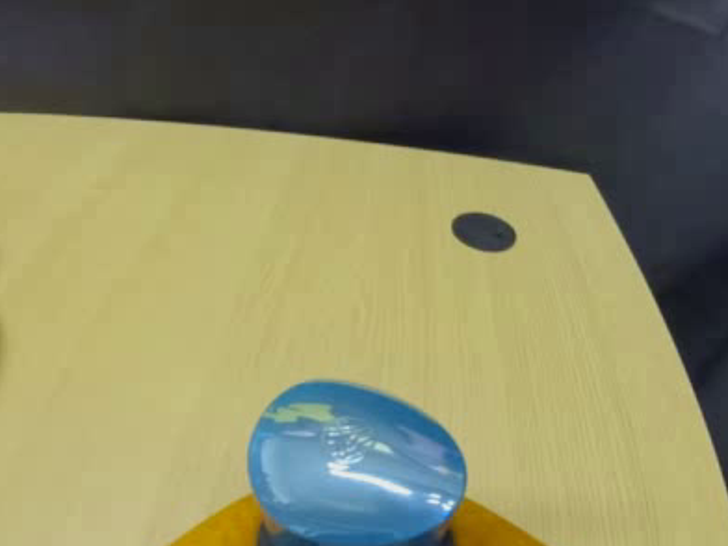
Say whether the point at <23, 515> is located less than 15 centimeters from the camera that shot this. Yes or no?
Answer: no
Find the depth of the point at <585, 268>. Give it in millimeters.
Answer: roughly 480 millimeters
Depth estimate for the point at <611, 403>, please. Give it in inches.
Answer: roughly 14.1 inches
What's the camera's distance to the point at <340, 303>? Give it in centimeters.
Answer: roughly 41.5 centimeters
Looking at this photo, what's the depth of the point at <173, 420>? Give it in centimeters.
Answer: roughly 31.8 centimeters
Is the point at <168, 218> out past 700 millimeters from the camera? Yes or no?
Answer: no
